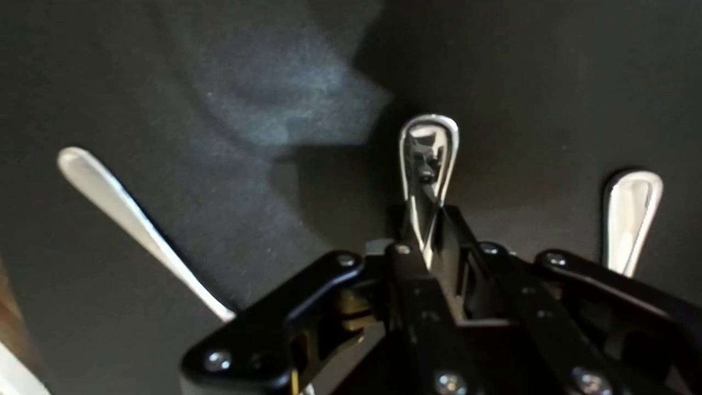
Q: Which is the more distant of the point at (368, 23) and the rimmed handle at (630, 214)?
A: the rimmed handle at (630, 214)
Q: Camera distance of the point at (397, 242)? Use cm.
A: around 13.1 centimetres
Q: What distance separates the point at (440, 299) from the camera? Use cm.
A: around 9.5 centimetres
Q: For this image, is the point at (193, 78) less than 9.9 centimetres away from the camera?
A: no
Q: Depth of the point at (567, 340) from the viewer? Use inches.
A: around 3.1 inches
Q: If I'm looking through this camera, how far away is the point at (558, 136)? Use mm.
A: around 175 millimetres
